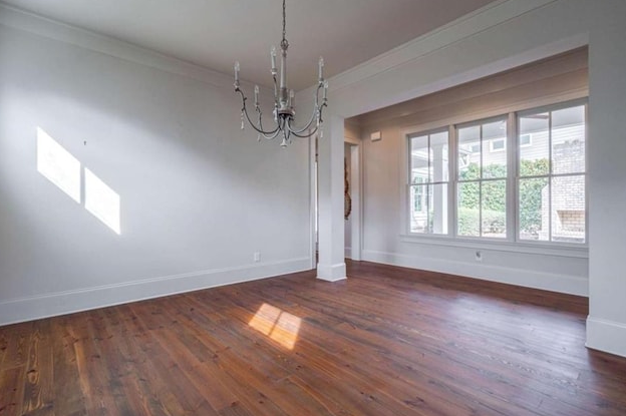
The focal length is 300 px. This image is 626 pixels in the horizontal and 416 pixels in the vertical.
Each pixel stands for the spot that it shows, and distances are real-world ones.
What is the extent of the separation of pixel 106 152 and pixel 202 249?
5.13 feet

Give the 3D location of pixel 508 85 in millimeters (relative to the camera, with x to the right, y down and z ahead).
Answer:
(2697, -1694, 4178)

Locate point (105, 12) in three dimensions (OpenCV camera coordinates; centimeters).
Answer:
(-194, -183, 281)

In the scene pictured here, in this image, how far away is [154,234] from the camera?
11.9 feet

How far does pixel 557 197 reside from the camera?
390 centimetres

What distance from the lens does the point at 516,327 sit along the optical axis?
271 cm

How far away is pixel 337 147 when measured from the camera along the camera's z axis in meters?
4.49

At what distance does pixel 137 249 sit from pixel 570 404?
3.95 metres

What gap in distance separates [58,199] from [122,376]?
2.08 metres

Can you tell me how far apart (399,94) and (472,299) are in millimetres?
2545

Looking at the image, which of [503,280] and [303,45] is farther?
[503,280]

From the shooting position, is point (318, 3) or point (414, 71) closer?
point (318, 3)

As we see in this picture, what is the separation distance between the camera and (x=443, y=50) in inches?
124

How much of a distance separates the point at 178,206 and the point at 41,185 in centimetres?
130

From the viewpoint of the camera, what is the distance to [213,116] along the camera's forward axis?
13.5 feet

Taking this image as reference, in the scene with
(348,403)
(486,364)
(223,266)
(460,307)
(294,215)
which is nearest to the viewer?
(348,403)

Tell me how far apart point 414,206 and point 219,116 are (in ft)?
11.7

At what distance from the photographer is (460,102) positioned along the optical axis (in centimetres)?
472

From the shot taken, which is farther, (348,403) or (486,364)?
(486,364)

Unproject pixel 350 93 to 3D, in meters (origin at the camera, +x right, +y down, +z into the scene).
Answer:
(0.51, -1.57, 4.14)

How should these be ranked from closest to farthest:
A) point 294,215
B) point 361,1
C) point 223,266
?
point 361,1
point 223,266
point 294,215

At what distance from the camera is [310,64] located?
3.85m

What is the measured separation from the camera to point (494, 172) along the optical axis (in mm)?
4441
